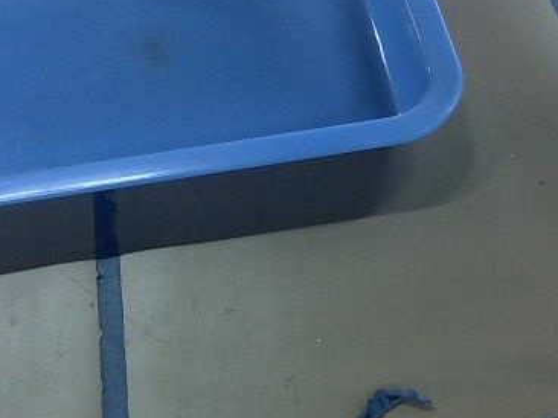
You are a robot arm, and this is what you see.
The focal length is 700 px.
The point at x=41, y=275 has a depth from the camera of 11.9 inches.
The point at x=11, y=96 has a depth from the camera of 14.0 inches.
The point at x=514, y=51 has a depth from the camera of 14.1 inches.
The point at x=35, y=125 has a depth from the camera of 13.6 inches.
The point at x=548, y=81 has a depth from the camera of 13.6 inches.
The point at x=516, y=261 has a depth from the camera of 11.7 inches.
